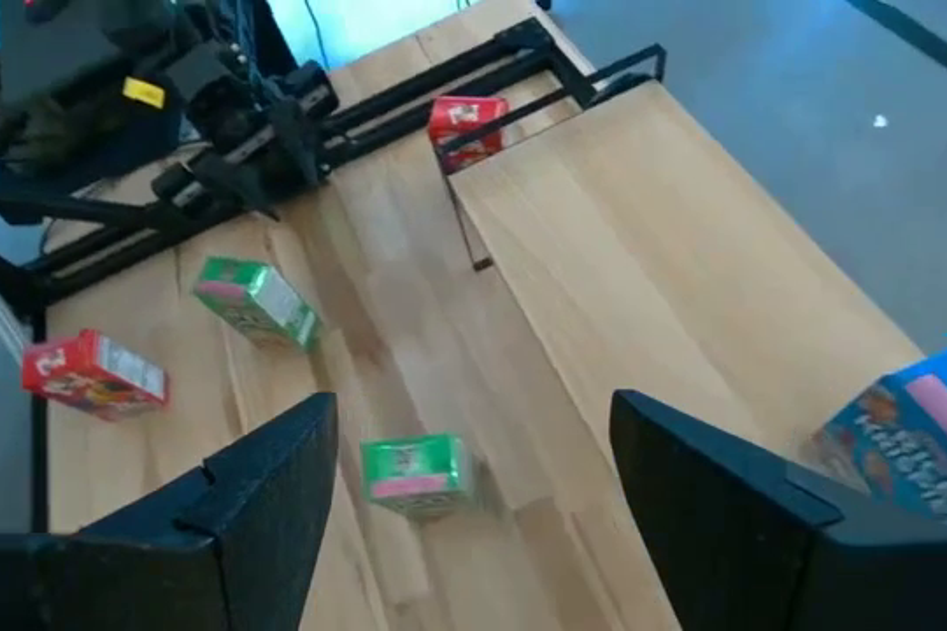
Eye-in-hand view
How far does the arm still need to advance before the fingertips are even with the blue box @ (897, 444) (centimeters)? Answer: 10.8 centimeters
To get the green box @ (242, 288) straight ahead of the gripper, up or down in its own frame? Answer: down
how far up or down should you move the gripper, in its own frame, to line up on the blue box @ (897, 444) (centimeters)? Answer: 7.8 centimeters down
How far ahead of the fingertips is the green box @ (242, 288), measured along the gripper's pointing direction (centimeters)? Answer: 39.4 centimeters
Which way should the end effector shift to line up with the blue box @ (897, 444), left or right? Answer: right
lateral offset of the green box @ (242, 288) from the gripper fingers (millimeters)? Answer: 177 millimeters to the left
